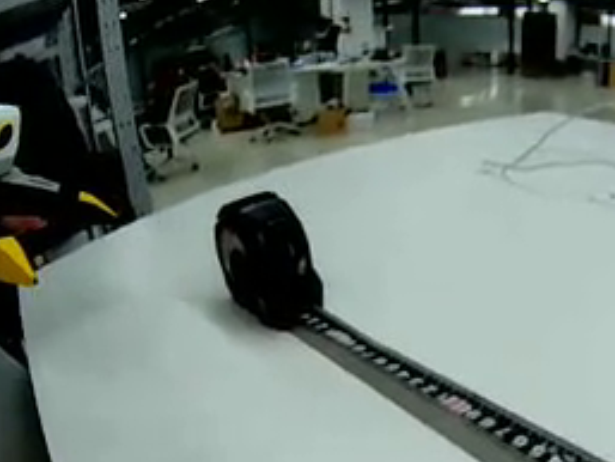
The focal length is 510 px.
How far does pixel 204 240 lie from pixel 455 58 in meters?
5.571

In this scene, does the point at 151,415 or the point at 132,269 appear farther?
the point at 132,269

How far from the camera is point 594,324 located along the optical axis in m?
0.278

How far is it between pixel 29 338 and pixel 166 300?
15.0 centimetres

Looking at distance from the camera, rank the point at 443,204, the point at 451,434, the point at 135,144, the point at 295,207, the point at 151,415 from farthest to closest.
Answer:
the point at 135,144 > the point at 295,207 > the point at 443,204 > the point at 151,415 > the point at 451,434

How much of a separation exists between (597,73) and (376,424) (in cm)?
574.7

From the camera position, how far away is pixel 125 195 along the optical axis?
4.029 ft

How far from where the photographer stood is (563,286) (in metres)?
0.324

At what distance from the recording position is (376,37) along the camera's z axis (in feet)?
18.481

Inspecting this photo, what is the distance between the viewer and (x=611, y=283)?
1.045ft

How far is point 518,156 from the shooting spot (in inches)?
25.15

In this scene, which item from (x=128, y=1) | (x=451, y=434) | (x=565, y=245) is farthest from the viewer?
(x=128, y=1)

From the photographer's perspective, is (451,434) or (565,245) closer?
(451,434)

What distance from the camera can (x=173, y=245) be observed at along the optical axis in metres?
0.549

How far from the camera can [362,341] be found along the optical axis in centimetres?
30.1

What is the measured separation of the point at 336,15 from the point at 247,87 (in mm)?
1606

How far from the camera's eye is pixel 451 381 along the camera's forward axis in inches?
9.72

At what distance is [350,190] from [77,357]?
1.116 feet

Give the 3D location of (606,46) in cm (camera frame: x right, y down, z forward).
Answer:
(302.1, -224.1, 464.2)

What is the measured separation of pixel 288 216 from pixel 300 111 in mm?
4586

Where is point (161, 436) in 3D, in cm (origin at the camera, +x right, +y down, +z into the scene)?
(-8.4, 10.5, 25.4)

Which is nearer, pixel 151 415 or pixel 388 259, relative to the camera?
pixel 151 415

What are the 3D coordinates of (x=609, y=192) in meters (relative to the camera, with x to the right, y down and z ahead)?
(0.322, -0.058, 0.489)
